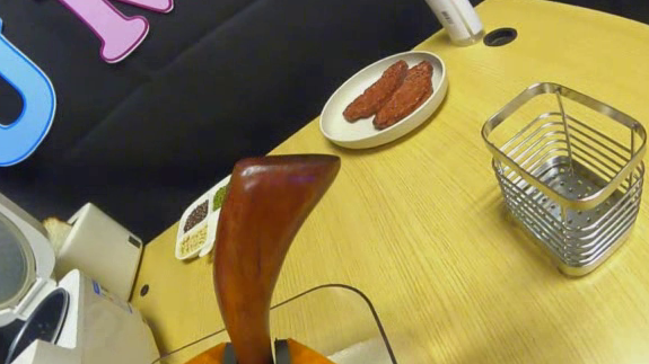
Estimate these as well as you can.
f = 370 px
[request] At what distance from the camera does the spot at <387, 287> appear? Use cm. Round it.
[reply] Its depth is about 30 centimeters.
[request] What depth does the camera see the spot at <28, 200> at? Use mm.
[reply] Close to 647 millimeters.
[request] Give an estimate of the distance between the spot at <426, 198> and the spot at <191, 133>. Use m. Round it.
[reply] Just about 0.52 meters.
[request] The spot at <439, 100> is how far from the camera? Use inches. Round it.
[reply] Looks like 17 inches.
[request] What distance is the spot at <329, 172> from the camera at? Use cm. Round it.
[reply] 10 centimeters or so.
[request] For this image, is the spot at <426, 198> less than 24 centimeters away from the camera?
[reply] No.
